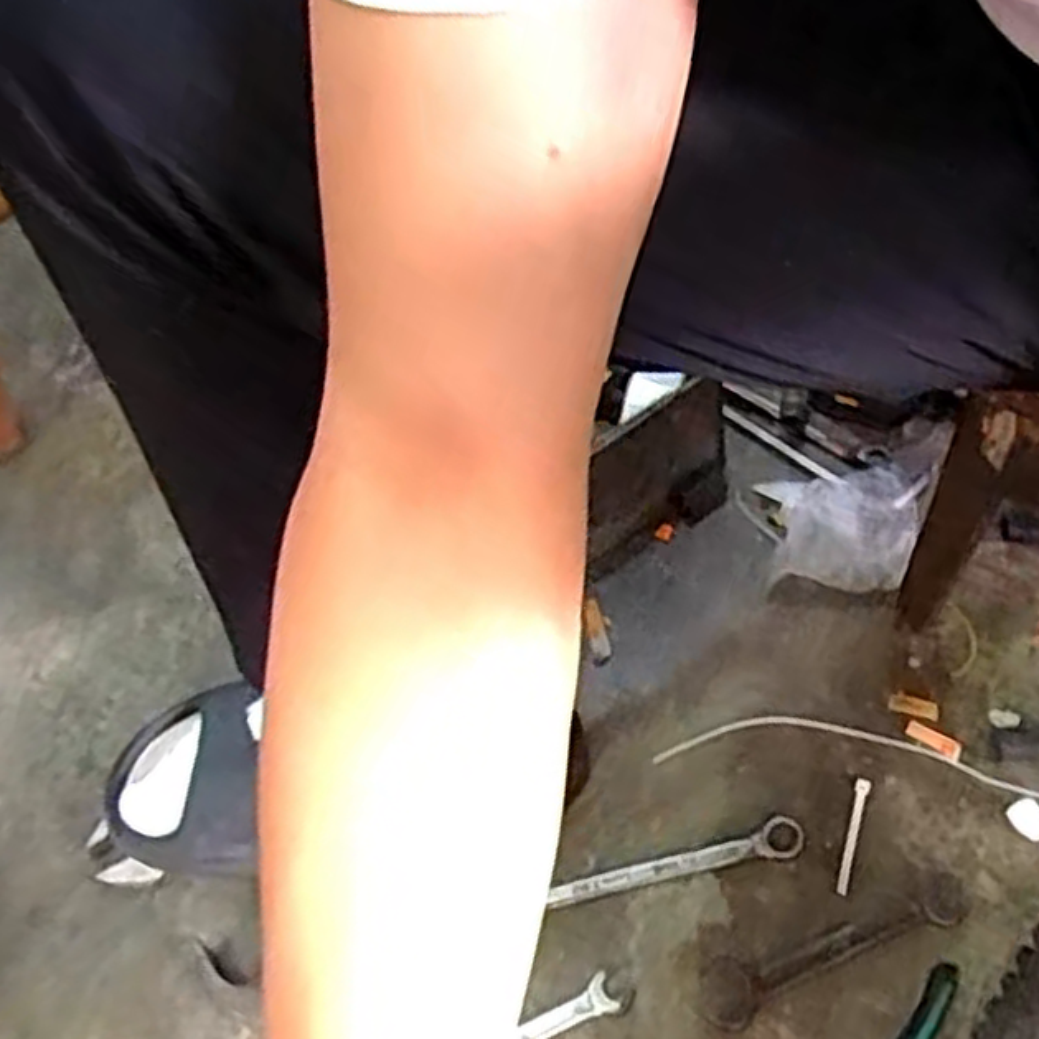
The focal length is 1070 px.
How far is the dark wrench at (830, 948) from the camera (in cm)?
61.4
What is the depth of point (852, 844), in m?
0.66
